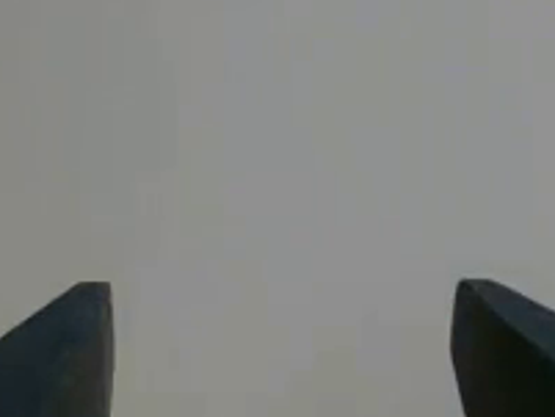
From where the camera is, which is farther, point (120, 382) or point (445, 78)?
point (445, 78)

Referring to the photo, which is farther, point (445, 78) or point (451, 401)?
point (445, 78)

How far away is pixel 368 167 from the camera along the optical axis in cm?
30.5

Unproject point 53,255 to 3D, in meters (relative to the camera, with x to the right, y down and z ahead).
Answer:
(-0.077, 0.016, 0.302)

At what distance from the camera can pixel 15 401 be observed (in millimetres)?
72

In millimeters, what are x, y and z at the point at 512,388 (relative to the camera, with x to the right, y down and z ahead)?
(24, 19, 95)

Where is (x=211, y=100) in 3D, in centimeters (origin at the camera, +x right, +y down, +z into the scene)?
(-2.4, -3.8, 31.4)

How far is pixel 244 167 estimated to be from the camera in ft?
1.007

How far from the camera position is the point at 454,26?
0.317 metres

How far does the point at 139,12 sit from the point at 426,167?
0.118 meters

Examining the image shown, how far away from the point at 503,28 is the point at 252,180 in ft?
0.337

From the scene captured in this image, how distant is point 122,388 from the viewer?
0.289m

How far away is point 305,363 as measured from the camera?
288mm

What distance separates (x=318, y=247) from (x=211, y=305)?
40mm

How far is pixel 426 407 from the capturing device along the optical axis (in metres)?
0.282

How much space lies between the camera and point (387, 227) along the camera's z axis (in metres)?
0.299

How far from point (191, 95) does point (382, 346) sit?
0.109m

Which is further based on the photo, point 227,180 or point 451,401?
point 227,180

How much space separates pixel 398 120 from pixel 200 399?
0.115 meters

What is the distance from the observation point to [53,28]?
325mm

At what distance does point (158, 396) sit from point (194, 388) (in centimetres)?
1.2
